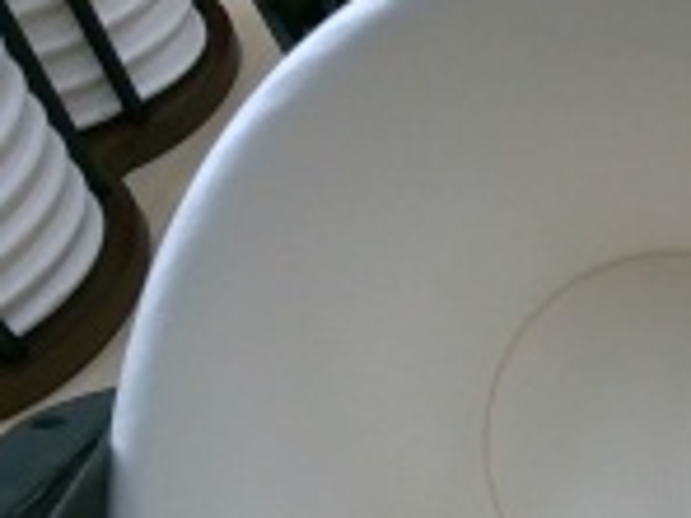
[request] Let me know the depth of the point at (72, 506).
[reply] Close to 3.0 in.
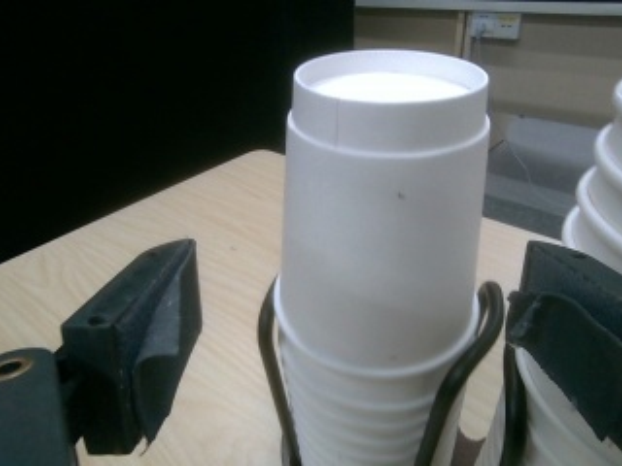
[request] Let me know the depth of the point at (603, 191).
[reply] Close to 4.4 in.
